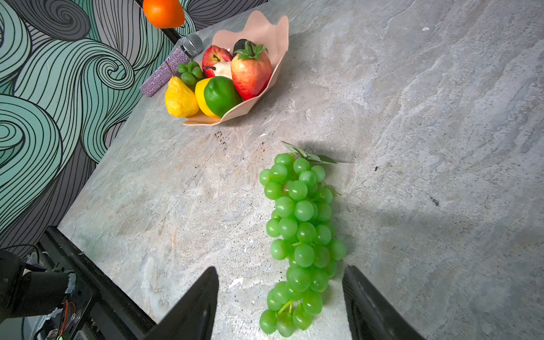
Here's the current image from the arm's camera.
Q1. Suppose the image is mirrored top-to-bottom; is the leaf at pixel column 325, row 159 then positioned lower in it than the red apple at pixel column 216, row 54?
A1. No.

Q2. If the yellow lemon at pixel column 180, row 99 and the leaf traded places in a tray, with the yellow lemon moving to where the leaf is, which way in the image would the yellow lemon move, left or right?
A2. Right.

Q3. If the yellow lemon were pushed directly toward the centre of the photo, which way would it move in the image, right or left?
A3. Right.

Q4. Which side of the frame, right or left, would you cut away to lose the leaf while keeping the red apple?
A4. Right.

Q5. If someone viewed this photo upside down, would the leaf look higher than the yellow lemon to them?
A5. Yes.

